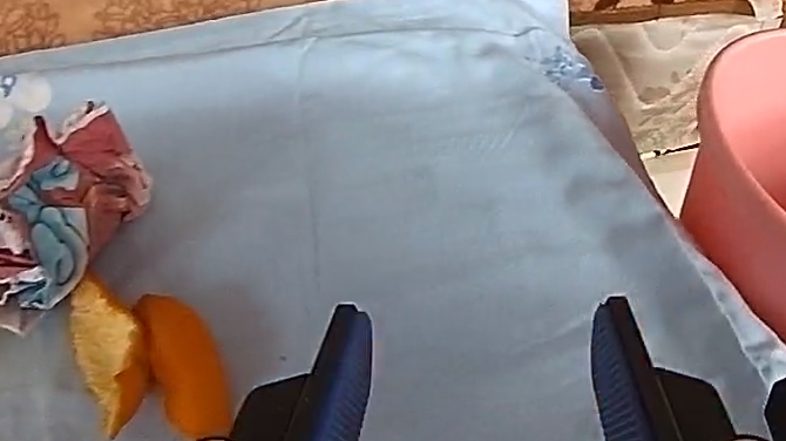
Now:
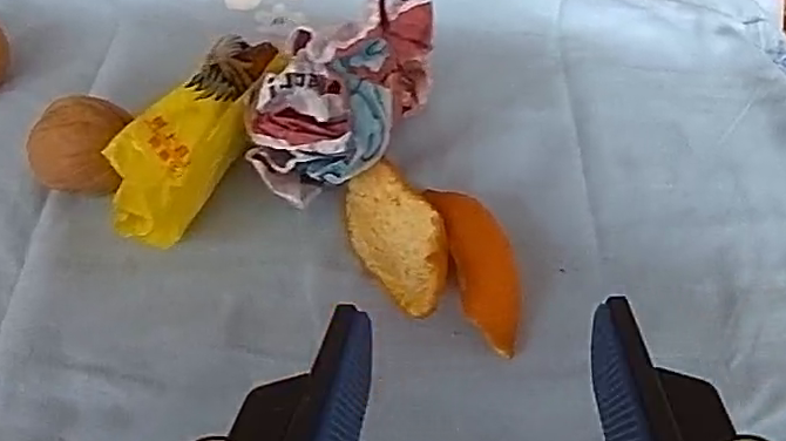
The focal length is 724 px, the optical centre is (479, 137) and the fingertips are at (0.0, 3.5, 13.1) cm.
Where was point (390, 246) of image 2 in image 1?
[109, 359]
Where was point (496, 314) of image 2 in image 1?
[201, 419]
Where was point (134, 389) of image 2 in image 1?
out of view
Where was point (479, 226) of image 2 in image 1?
[181, 331]
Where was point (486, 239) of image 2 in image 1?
[188, 343]
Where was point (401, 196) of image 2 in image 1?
[111, 309]
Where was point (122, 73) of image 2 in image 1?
out of view
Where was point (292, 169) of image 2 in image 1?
[8, 300]
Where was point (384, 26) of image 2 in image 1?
[51, 151]
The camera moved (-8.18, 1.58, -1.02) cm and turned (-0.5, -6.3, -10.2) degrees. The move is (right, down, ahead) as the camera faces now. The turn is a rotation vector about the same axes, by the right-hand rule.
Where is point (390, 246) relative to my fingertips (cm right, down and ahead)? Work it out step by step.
In image 1: (109, 359)
Lens distortion: too large to triangulate
Depth by eye ≈ 22.4 cm
Right of the camera = (x - centre x) × depth / focal length = (390 - 479) × 22.4 / 724 = -2.8 cm
Down from the camera = (y - centre y) × depth / focal length = (246 - 137) × 22.4 / 724 = 3.4 cm
From the fingertips = (right, down, depth) - fingertips = (-2.8, 3.4, 22.4) - (0.0, 3.5, 13.1) = (-2.8, -0.1, 9.3) cm
If I closed now, would that point be between the fingertips? no
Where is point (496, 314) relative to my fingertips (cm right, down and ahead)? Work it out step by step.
In image 1: (201, 419)
Lens distortion: too large to triangulate
Depth by eye ≈ 21.4 cm
Right of the camera ≈ 0.5 cm
Down from the camera ≈ 5.4 cm
From the fingertips = (right, down, depth) - fingertips = (0.5, 5.4, 21.4) - (0.0, 3.5, 13.1) = (0.5, 1.9, 8.3) cm
If I closed now, would that point be between the fingertips? no
